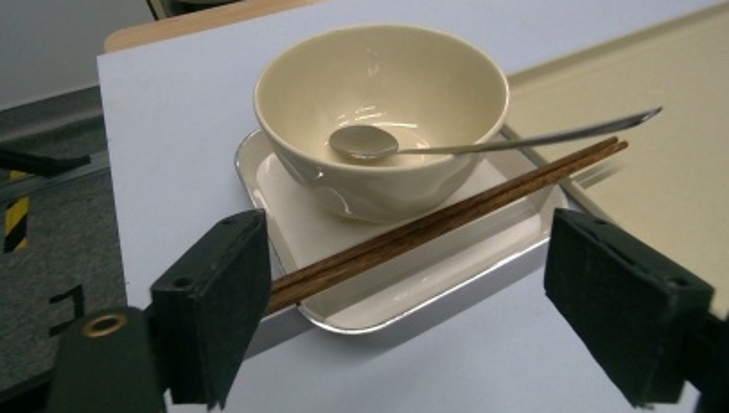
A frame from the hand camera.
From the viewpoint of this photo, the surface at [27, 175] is 44.8 in away.
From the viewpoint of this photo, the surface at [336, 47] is 8.8 in away.
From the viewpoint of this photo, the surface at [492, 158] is 9.6 in away.
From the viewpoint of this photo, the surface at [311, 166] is 6.2 in away.
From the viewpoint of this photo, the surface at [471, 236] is 8.2 in away.
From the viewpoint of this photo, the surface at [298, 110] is 8.7 in away.
